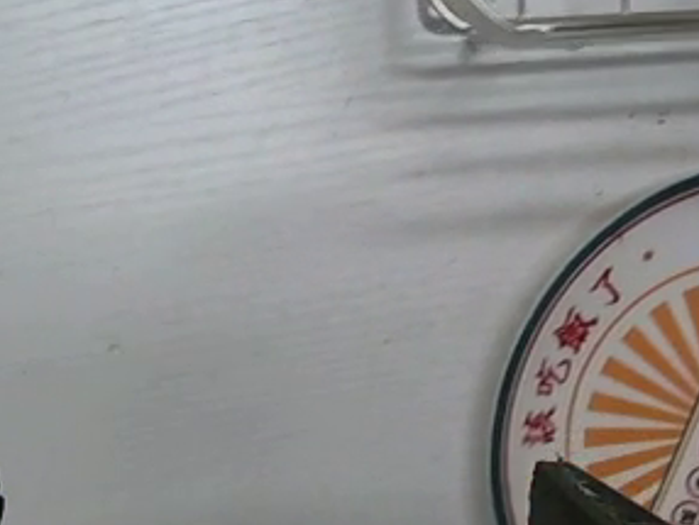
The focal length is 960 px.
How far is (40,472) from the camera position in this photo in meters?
0.297

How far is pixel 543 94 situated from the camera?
31.0 centimetres

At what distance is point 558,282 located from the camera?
29.7 centimetres

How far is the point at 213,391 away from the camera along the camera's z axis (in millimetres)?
302

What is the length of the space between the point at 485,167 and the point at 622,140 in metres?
0.045

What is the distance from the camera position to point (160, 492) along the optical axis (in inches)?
11.88

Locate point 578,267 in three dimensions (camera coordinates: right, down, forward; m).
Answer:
(0.069, 0.002, 0.298)

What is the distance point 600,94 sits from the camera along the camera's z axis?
0.312 metres

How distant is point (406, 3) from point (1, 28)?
0.402 ft

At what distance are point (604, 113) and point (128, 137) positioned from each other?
0.488 feet

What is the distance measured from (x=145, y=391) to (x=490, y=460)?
0.375 ft

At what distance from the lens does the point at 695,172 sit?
317 mm

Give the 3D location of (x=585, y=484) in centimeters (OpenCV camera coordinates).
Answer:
(3.2, 3.0, 12.9)

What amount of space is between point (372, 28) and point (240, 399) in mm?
122

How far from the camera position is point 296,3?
30.0 cm

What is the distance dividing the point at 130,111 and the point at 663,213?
0.167 m

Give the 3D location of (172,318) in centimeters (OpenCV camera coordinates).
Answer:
(-5.6, 1.8, 30.0)

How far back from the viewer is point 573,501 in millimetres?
126
